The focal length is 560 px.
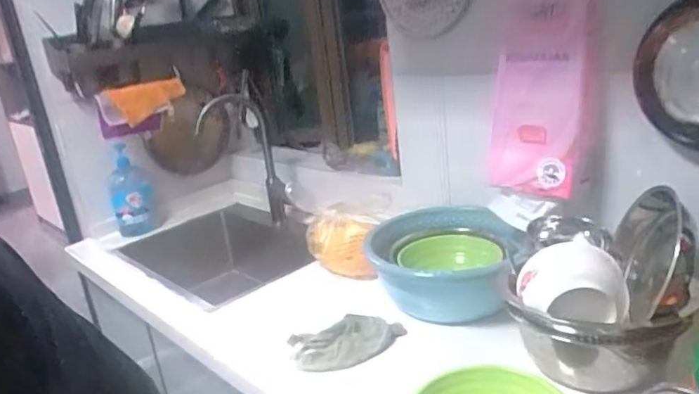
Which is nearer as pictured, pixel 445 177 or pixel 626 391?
pixel 626 391

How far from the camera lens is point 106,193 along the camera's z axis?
5.412 feet

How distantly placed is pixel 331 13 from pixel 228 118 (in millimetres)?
483

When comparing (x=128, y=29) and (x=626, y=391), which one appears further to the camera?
(x=128, y=29)

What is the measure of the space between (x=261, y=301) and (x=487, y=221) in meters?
0.505

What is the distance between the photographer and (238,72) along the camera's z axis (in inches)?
74.92

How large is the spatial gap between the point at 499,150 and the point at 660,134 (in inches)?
10.04

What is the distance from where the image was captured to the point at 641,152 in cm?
87.8

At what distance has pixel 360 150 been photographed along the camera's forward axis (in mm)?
1489

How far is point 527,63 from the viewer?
926 millimetres

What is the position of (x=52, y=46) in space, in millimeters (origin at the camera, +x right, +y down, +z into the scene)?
(-812, -412, 1524)

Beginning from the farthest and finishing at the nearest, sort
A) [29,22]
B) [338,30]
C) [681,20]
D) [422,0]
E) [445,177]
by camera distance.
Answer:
[338,30]
[29,22]
[445,177]
[422,0]
[681,20]

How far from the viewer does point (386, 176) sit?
141.7 centimetres

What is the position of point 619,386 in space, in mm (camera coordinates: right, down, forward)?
(372, 260, 769)

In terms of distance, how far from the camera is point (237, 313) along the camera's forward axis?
1.175 meters

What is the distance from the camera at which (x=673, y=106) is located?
30.63 inches

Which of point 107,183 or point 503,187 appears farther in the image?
point 107,183

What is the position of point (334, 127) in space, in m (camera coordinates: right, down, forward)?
(-0.065, -0.289, 2.335)

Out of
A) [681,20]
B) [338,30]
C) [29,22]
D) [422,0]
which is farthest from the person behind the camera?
[338,30]

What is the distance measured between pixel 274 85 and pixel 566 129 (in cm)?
169.0

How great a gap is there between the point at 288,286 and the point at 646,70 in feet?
2.604

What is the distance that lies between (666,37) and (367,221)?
649 millimetres

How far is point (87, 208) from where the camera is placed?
1.675 m
